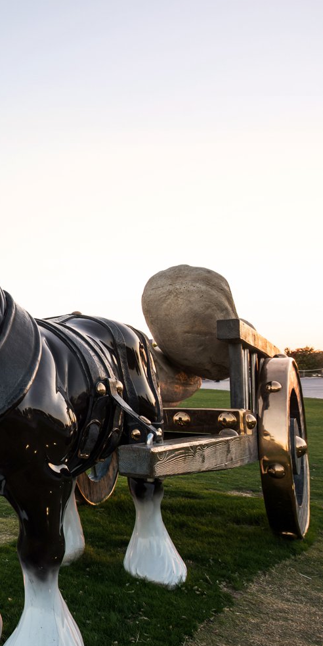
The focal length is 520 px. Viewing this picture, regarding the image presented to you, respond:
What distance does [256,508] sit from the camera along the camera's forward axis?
14.7 feet

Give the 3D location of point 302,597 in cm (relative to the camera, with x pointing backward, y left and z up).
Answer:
(-287, -78, -151)

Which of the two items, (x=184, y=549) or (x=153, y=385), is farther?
(x=184, y=549)

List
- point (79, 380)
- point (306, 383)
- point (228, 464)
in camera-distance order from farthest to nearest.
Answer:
point (306, 383)
point (228, 464)
point (79, 380)

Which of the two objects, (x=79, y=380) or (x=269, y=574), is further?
(x=269, y=574)

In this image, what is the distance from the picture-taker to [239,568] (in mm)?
3194

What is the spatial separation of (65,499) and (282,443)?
5.60 feet

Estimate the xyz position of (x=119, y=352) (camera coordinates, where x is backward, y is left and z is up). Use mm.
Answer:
(-2542, 206, -144)

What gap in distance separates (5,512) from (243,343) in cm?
277

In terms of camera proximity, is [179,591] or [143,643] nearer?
[143,643]

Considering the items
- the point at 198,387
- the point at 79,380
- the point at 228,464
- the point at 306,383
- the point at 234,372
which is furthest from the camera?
the point at 306,383

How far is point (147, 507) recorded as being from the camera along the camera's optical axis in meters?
3.07

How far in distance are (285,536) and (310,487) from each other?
2.09 metres

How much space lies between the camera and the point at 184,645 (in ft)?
7.44

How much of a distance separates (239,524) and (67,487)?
8.41 ft

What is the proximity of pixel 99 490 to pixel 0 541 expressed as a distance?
867 millimetres

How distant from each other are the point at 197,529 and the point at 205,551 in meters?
0.45

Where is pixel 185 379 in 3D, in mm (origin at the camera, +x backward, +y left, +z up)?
(-4104, -188, -445)

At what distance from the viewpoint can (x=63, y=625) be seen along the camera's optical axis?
1.91m

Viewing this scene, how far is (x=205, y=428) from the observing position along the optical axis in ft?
10.2

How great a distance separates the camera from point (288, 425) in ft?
10.8

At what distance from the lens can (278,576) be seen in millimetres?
3126

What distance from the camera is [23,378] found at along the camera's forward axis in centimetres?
173
